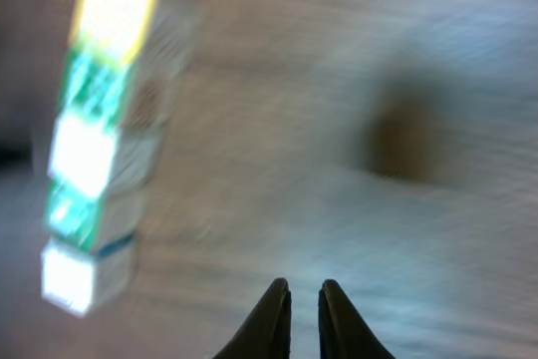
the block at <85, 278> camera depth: 16.1cm
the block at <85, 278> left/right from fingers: left 11.0cm
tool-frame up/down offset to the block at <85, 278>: down 4.2cm
